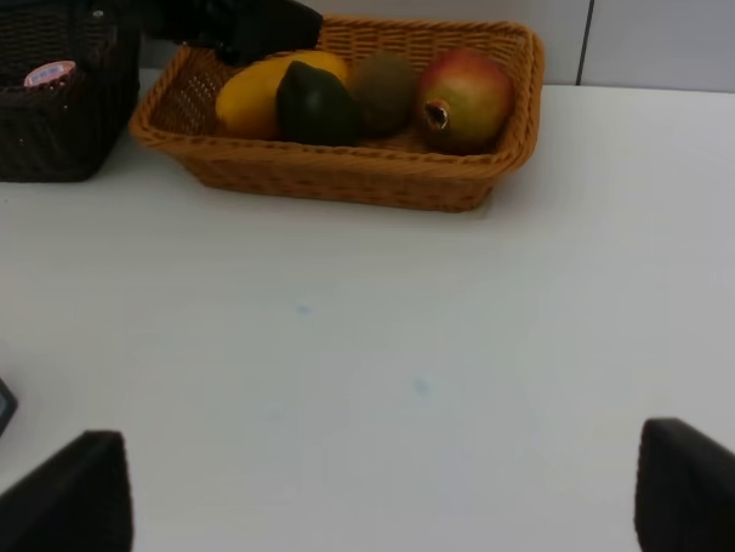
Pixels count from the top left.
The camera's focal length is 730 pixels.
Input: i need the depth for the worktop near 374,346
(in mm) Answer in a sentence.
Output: Along the camera's viewing axis, the worktop near 374,346 is 475 mm out.
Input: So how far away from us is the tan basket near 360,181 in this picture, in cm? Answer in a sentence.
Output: From the lens, the tan basket near 360,181 is about 54.0 cm away.
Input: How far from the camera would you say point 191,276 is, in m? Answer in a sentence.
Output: From the viewpoint of this photo, point 191,276 is 0.532 m away.
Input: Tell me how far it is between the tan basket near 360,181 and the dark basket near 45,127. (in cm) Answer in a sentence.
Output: The dark basket near 45,127 lies at a distance from the tan basket near 360,181 of about 24.3 cm.
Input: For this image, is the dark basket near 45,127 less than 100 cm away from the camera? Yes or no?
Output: yes
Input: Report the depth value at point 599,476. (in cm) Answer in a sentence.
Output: In this image, the depth of point 599,476 is roughly 40.3 cm.
